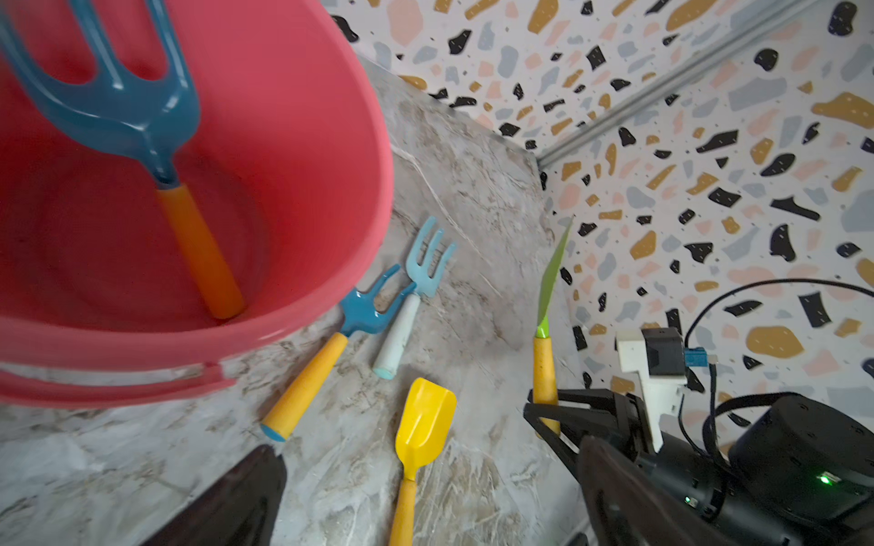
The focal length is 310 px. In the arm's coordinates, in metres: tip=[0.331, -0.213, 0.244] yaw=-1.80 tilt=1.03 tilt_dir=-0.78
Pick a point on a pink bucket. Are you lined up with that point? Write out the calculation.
Pink bucket: at (331, 141)
Going straight down, the gripper lands at: (252, 425)
Gap right in the image ~ -0.012 m (measured in the arm's xy plane; from this camera angle, the point appears right of the landing spot)
Gap up in the image ~ 0.175 m
Image right, in the arm's axes = (cos(yaw), sin(yaw)) = (cos(-1.80), sin(-1.80)) = (-0.227, -0.974)
Image up, in the arm's axes = (-sin(yaw), cos(yaw)) = (0.974, -0.227)
Move = gap right * image right + gap up * image up = -0.012 * (-0.227, -0.974) + 0.175 * (0.974, -0.227) = (0.173, -0.028) m
New position = tip + move = (0.331, -0.213) + (0.173, -0.028) = (0.504, -0.241) m
Distance to move = sqrt(0.173**2 + (-0.028)**2) = 0.175 m
Lined up (within 0.02 m)? 0.175 >= 0.02, so no
